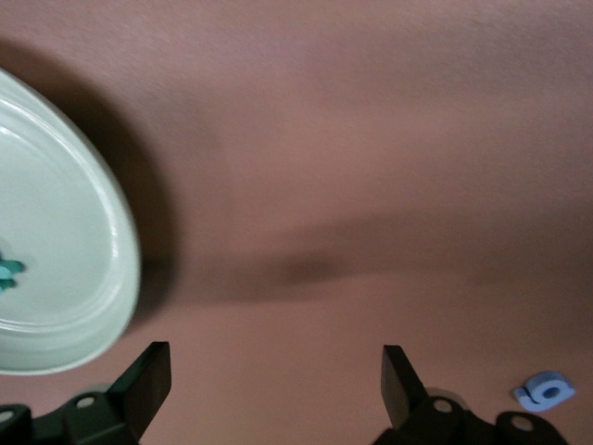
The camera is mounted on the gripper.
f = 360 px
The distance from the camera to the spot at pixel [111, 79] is 0.178 m.
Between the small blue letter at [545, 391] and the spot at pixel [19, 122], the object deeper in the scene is the small blue letter at [545, 391].
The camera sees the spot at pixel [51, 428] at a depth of 0.099 m.
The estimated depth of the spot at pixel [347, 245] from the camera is 0.211 m.
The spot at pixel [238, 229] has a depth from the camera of 0.210 m.
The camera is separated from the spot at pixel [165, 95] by 0.180 m.
